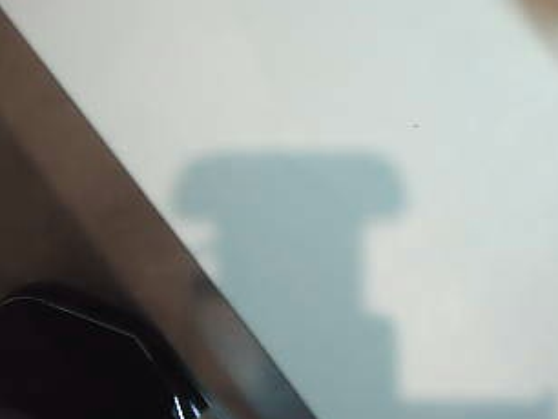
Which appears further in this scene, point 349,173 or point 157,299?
point 157,299

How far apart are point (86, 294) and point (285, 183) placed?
807 millimetres

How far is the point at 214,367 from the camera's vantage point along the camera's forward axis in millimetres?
1071

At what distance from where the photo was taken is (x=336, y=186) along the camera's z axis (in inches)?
13.36

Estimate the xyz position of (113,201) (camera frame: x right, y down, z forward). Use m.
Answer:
(-0.219, -0.011, 1.110)

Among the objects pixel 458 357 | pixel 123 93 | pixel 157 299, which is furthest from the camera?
pixel 157 299

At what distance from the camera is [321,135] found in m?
0.34

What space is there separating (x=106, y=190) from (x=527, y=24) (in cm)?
84.0

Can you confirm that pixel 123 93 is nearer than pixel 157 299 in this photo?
Yes

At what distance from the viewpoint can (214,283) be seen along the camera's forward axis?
0.34m

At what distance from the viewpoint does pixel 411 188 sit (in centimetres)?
33.7

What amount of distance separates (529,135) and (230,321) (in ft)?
2.52

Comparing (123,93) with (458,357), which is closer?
(458,357)

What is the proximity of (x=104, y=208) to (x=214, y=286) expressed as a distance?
31.48 inches

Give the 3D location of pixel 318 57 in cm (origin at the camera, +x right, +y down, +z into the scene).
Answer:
(1.7, -6.5, 34.8)

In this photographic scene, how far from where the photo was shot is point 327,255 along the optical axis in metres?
0.34

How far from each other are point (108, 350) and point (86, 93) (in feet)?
2.20

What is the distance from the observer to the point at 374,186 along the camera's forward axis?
33.8 cm

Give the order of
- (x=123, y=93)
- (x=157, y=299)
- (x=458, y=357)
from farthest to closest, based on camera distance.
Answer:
(x=157, y=299)
(x=123, y=93)
(x=458, y=357)

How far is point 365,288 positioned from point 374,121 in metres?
0.07

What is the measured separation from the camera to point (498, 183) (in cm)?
33.5

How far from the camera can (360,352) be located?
1.080 ft

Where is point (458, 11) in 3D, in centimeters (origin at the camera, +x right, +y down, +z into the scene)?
(7.7, -8.4, 34.7)
